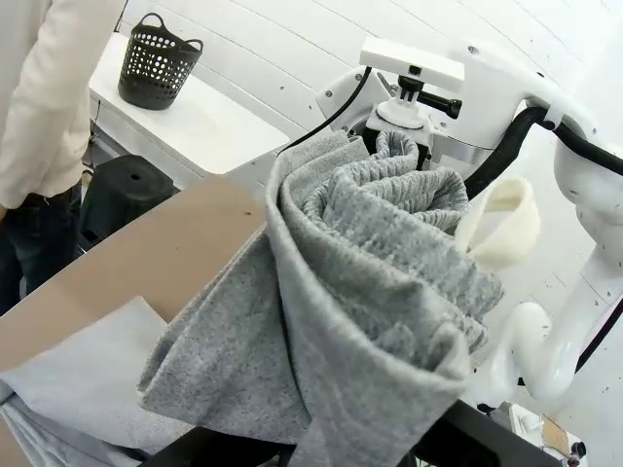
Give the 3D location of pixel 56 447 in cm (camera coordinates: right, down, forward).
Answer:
(-27.0, 22.4, 25.6)

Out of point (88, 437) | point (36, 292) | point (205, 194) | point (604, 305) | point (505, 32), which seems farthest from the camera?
point (505, 32)

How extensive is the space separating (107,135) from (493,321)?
8.120 ft

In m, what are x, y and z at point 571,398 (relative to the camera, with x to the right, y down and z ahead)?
(1.768, 1.084, 1.714)

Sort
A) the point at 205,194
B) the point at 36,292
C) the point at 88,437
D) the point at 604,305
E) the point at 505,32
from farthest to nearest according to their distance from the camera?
the point at 505,32 → the point at 205,194 → the point at 604,305 → the point at 36,292 → the point at 88,437

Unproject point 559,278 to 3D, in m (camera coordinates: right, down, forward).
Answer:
(1.396, 0.230, 1.612)

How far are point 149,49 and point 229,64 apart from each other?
85.5cm

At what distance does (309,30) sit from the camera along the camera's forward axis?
1.448 m

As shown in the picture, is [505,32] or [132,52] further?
[505,32]

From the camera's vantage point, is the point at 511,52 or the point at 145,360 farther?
the point at 511,52

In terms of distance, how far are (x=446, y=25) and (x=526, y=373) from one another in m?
1.465

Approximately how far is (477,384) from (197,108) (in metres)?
1.126

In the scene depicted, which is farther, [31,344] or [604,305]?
[604,305]

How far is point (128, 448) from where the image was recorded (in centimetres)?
30.6

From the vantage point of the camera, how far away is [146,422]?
1.123ft

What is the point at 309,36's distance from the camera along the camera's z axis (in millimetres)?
1459

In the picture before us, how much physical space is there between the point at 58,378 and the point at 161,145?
654 millimetres

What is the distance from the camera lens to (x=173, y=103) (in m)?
1.002

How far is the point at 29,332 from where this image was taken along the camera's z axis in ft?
1.073

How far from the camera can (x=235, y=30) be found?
4.916 feet

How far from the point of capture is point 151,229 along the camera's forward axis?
0.582m

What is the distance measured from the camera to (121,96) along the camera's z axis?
86.9 cm

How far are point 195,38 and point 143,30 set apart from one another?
0.830m
